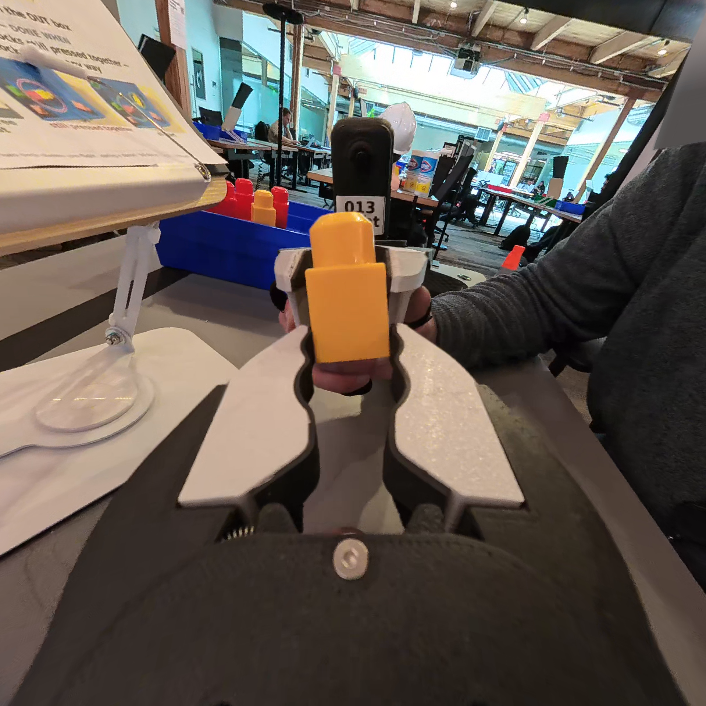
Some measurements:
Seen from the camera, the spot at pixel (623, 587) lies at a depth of 49 millimetres.
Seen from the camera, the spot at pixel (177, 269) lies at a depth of 479 millimetres.
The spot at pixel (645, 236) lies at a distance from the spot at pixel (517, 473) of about 390 millimetres.
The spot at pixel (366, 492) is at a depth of 228 millimetres.
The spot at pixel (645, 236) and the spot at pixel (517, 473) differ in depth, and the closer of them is the spot at pixel (517, 473).
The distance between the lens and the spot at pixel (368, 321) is 119 millimetres.
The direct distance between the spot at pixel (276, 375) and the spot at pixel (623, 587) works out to 90 millimetres.
